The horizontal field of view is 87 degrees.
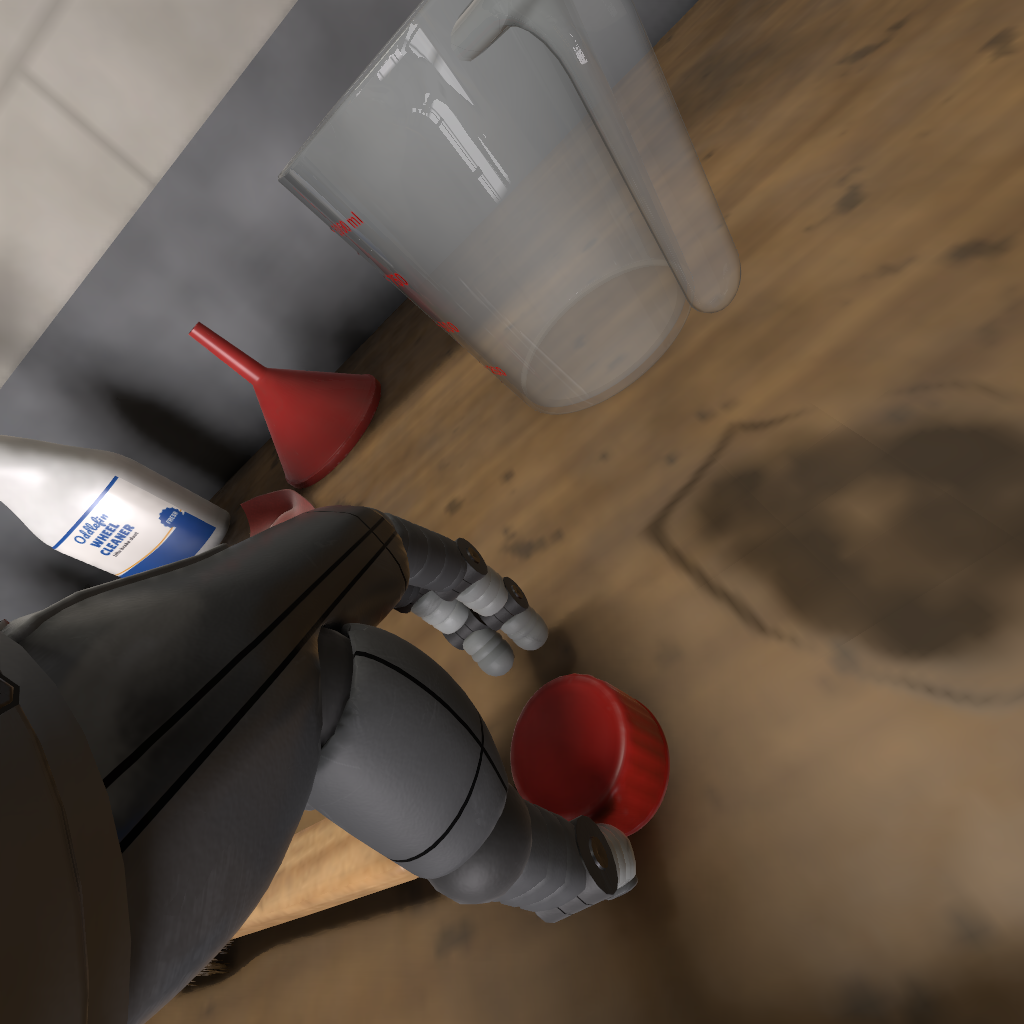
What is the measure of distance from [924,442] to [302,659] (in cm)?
16.4

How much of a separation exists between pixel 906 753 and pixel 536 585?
0.125 m

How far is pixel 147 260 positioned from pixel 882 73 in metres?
0.535

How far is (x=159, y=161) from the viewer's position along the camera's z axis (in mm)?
434

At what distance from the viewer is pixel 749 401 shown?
19.3 centimetres

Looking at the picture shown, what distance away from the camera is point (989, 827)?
103 mm

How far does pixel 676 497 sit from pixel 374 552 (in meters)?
0.124

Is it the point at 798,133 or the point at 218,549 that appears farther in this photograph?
the point at 798,133

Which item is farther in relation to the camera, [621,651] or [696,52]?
[696,52]

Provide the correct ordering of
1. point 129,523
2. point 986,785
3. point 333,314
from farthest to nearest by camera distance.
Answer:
point 333,314
point 129,523
point 986,785

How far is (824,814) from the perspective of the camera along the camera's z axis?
0.119m

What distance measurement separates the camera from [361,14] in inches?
16.11

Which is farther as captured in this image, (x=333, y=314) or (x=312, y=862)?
(x=333, y=314)

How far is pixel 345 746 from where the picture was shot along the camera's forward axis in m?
0.070

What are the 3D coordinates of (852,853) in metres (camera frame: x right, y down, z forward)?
(0.071, 0.072, 0.113)

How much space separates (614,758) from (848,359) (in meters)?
0.146

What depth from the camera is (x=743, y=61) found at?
1.111ft

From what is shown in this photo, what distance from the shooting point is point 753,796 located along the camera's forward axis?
0.425ft

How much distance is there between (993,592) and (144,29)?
587 mm

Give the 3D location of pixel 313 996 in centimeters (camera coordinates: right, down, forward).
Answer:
(-6.6, 16.1, 17.8)

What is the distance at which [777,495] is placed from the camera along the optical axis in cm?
16.6

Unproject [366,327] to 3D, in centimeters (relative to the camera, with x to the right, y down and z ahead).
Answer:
(-14.8, -18.8, 54.8)

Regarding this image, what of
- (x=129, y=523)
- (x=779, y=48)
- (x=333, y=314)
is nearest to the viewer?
(x=779, y=48)
